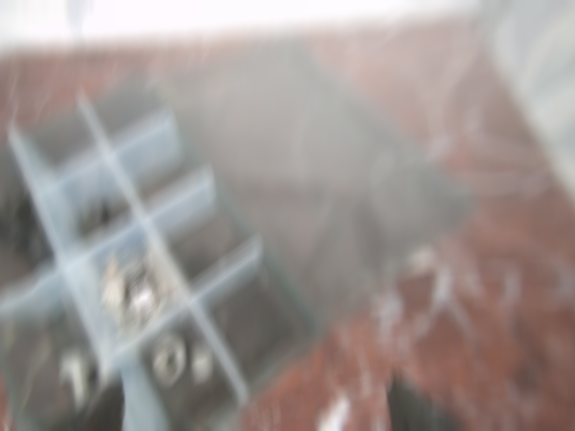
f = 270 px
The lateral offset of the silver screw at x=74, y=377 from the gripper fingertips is 0.134 m left.
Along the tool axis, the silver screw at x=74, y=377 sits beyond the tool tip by 0.077 m.
